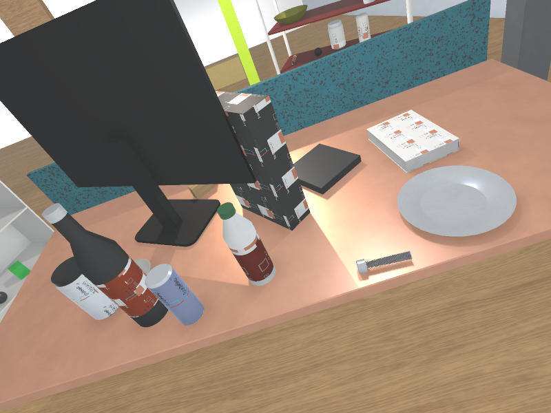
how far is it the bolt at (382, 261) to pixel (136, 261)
About 57.9 cm.
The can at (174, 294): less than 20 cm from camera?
No.
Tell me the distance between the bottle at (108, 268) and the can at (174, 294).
About 12.2 cm.
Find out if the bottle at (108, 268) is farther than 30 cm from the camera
Yes.
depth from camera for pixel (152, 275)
About 59.1 cm.
